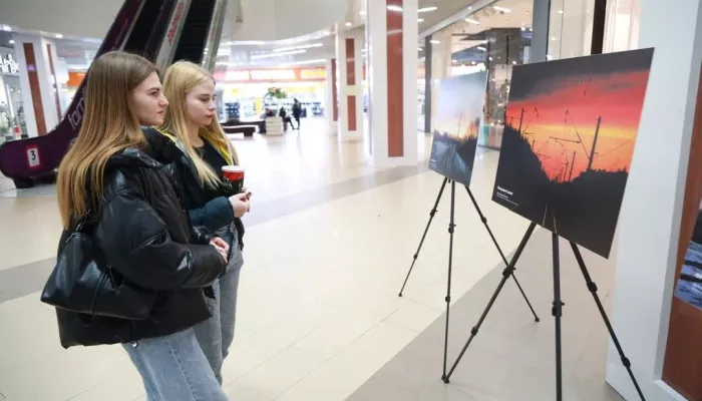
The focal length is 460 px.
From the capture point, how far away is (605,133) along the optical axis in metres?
1.44

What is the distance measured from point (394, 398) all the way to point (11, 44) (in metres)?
17.0

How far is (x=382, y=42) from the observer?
889 centimetres

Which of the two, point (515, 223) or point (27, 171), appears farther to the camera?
point (27, 171)

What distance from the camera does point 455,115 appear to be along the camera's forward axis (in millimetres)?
2658

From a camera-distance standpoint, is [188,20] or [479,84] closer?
[479,84]

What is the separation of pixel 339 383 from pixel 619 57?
1839 millimetres

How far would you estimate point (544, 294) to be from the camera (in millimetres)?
3260

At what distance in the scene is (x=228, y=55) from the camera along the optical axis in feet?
37.5

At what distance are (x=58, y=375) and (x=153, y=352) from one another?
169 centimetres

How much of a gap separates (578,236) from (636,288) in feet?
2.49

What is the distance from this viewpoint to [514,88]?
193 cm

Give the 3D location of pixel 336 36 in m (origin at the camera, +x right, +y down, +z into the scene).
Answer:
(-0.48, -5.40, 15.22)

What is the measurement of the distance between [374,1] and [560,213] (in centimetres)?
815

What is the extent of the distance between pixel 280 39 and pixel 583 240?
14828mm

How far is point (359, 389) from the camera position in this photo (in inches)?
88.3

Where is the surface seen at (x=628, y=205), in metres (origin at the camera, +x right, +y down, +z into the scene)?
(1.21, 0.02, 2.01)

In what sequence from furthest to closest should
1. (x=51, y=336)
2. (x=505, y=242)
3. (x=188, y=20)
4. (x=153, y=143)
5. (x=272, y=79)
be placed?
(x=272, y=79)
(x=188, y=20)
(x=505, y=242)
(x=51, y=336)
(x=153, y=143)

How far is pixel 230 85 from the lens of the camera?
3133cm

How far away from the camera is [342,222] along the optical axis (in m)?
5.22

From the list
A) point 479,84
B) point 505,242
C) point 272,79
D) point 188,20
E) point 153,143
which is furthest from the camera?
point 272,79

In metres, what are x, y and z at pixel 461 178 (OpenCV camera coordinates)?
(0.61, -0.12, 2.54)

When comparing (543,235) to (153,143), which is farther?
(543,235)
